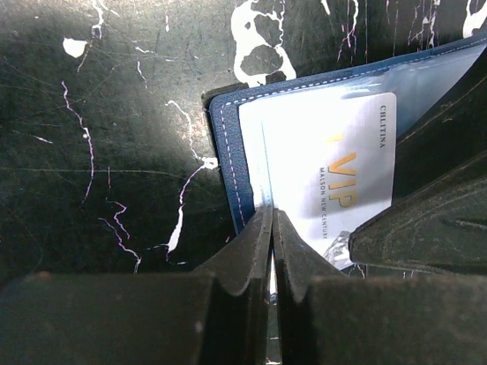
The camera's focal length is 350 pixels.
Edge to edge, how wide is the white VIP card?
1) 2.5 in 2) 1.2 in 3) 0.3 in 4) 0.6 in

1

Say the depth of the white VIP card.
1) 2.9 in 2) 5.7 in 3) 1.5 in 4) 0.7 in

2

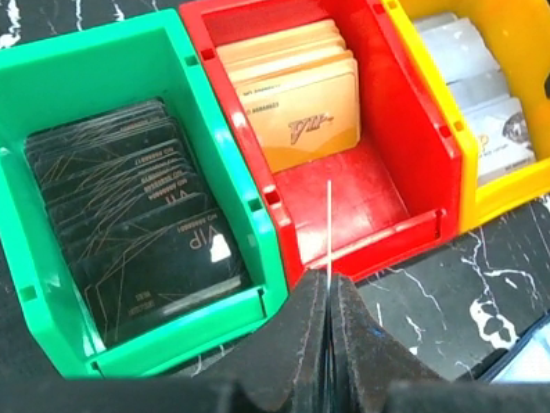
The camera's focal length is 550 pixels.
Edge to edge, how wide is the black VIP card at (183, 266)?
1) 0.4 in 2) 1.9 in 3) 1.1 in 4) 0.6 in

2

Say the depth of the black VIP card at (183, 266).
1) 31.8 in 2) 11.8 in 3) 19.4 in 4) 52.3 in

2

